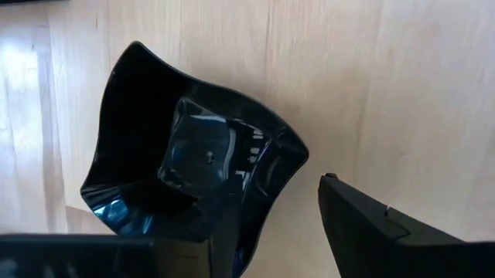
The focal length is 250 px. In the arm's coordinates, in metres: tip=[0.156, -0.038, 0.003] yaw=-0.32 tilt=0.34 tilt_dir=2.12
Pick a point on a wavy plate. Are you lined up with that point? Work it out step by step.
Wavy plate: at (192, 177)
Going straight down, the gripper lands at: (272, 185)
Gap right in the image: about -0.039 m
Gap up in the image: about 0.000 m
Image right, in the arm's axes = (cos(yaw), sin(yaw)) = (cos(-0.32), sin(-0.32)) = (0.949, -0.315)
Image up, in the arm's axes = (-sin(yaw), cos(yaw)) = (0.315, 0.949)
Move = gap right * image right + gap up * image up = -0.039 * (0.949, -0.315) + 0.000 * (0.315, 0.949) = (-0.037, 0.012) m
New position = tip + move = (0.156, -0.038) + (-0.037, 0.012) = (0.119, -0.026) m
Distance to move = sqrt((-0.037)^2 + 0.012^2) = 0.039 m
Lined up (within 0.02 m)? 0.039 >= 0.02, so no
